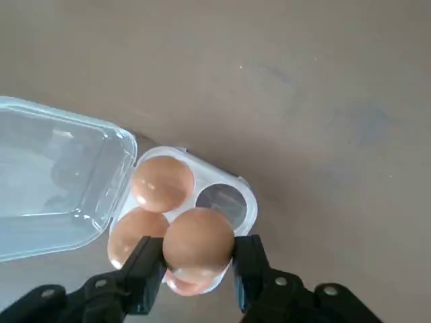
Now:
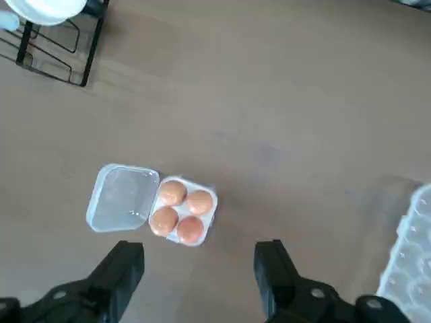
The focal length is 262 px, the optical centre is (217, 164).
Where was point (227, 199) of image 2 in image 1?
[270, 206]
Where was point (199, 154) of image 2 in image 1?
[227, 109]
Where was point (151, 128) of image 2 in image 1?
[133, 43]
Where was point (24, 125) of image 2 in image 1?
out of view
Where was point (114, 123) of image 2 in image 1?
[59, 26]
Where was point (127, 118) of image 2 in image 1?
[87, 18]
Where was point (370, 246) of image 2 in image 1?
out of view
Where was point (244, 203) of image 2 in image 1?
[304, 218]
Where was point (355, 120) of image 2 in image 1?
out of view
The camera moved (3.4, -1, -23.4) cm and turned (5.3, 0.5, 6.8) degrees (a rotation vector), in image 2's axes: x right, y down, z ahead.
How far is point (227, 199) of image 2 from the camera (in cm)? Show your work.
Same point in image 1: (270, 206)
Lens distortion: small
With the camera's turn undone = (270, 206) rotated by (-5.3, -0.5, -6.8) degrees = (275, 225)
Parallax in x = 275 - 227 = 48 px
Pixels from centre = 275 - 217 = 58 px
Depth = (focal length · move right - pixels from centre · move ahead) / parallax = (262 · 3.4 - 58 · (-23.4)) / 48 = (890.8 - (-1357.2)) / 48 = 2248 / 48 = 46.8 cm
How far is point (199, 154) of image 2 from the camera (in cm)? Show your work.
Same point in image 1: (227, 109)
Lens distortion: small
With the camera's turn undone = (227, 109) rotated by (-5.3, -0.5, -6.8) degrees = (220, 133)
Parallax in x = 220 - 199 = 21 px
Pixels from centre = 220 - 217 = 3 px
Depth = (focal length · move right - pixels from centre · move ahead) / parallax = (262 · 3.4 - 3 · (-23.4)) / 21 = (890.8 - (-70.2)) / 21 = 961 / 21 = 45.8 cm
